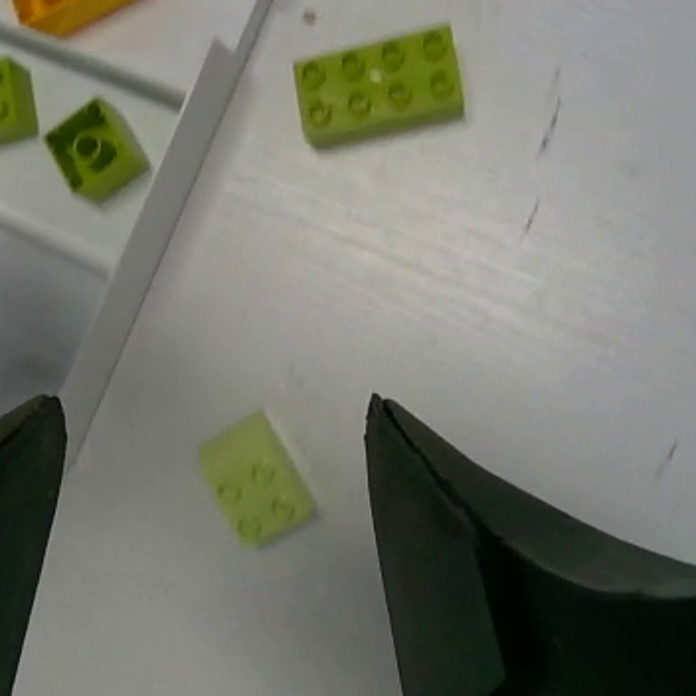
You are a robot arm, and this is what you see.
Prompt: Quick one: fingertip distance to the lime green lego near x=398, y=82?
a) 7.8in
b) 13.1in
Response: a) 7.8in

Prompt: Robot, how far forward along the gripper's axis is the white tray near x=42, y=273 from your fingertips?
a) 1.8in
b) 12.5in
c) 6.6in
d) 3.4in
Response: c) 6.6in

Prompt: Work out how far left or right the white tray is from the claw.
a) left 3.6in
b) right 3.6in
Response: a) left 3.6in

